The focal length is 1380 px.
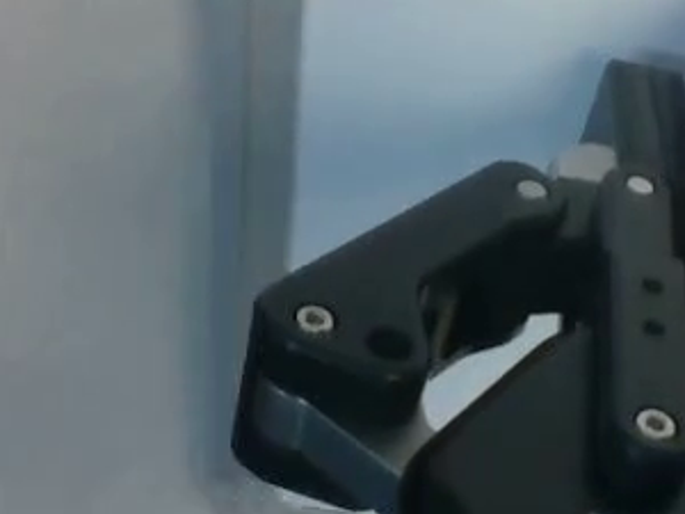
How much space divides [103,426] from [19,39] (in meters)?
0.113

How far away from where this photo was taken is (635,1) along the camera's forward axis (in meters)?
0.261

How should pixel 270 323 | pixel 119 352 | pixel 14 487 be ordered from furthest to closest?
pixel 14 487 > pixel 119 352 > pixel 270 323

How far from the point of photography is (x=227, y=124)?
295 millimetres

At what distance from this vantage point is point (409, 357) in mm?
162

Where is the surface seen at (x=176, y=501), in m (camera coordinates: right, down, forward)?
(-0.045, 0.066, 0.380)

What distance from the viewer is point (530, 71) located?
0.274m

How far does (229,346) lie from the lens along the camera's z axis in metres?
0.334

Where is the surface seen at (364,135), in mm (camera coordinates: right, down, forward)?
(5, -25, 290)

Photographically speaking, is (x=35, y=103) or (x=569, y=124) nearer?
(x=569, y=124)

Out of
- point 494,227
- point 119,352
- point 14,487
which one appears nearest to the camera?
point 494,227

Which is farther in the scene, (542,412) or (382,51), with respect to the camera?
(382,51)

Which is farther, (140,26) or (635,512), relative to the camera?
(140,26)

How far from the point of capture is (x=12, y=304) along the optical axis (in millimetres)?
342

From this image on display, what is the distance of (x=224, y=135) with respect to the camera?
0.297 meters

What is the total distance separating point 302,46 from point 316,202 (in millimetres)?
38

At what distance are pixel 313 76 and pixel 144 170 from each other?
0.161ft

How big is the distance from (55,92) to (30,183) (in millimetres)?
26

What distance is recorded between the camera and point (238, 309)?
326 mm

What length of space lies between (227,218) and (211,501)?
0.322 ft

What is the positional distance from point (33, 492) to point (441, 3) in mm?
193

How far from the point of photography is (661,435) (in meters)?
0.142

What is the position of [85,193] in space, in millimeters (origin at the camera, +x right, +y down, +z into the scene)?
(-57, -14, 316)
